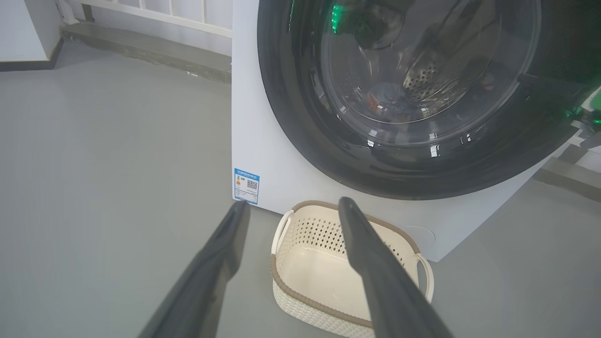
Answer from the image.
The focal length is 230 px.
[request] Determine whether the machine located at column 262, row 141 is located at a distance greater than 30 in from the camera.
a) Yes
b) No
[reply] b
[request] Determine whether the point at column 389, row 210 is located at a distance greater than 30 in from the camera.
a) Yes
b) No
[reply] b
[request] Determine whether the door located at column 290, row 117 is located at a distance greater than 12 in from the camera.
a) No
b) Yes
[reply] b
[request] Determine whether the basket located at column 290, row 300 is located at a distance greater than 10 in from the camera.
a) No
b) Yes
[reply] b
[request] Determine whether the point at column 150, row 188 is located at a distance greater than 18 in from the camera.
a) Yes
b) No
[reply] a
